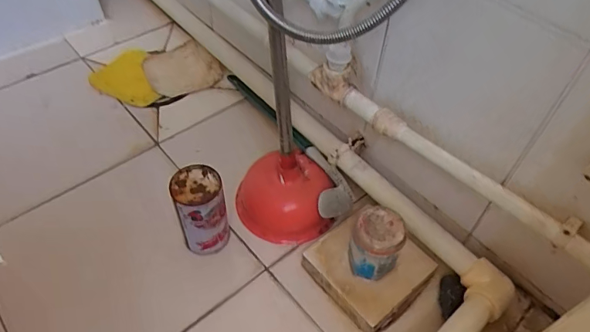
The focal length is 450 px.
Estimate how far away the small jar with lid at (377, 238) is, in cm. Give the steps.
Endpoints: (377, 205), (377, 280)
True size ≈ 9.3 cm
Size in pixels = 280 - 205 = 75 px
Distance = focal length · true size / size in pixels = 450 · 9.3 / 75 = 55.8 cm
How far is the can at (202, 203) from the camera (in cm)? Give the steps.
Endpoints: (188, 165), (216, 252)
True size ≈ 12.4 cm
Size in pixels = √((216 - 188)² + (252 - 165)²) = 91 px
Distance = focal length · true size / size in pixels = 450 · 12.4 / 91 = 61.3 cm
